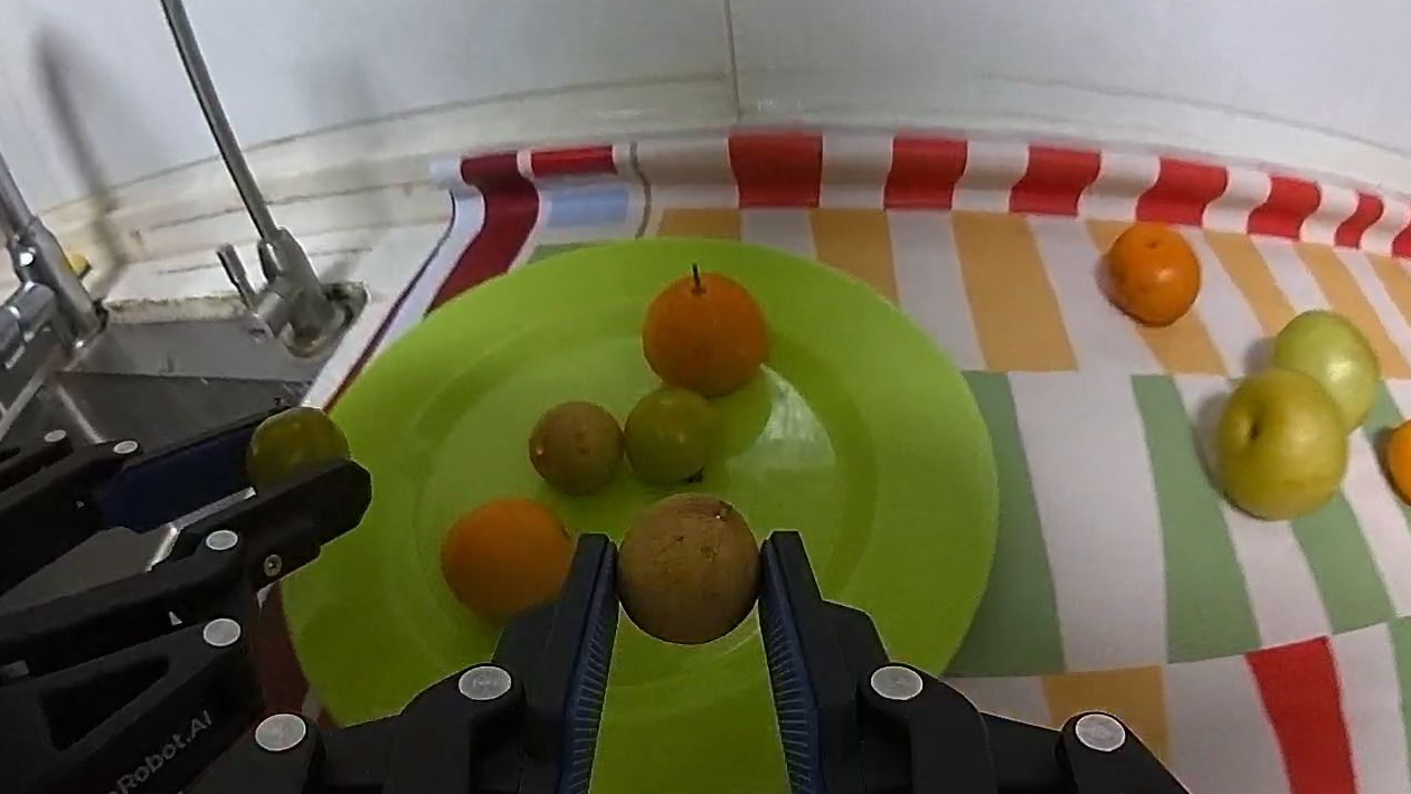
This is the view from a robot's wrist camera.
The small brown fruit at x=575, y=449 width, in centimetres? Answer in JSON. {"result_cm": 2.8}
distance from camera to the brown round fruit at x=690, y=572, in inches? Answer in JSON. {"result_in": 4.1}
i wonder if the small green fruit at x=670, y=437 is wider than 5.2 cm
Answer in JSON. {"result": false}
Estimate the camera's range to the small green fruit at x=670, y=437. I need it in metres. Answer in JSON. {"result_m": 0.197}
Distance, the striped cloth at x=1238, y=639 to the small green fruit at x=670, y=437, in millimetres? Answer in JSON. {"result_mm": 185}
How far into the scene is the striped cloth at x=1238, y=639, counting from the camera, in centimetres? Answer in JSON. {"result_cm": 14.2}
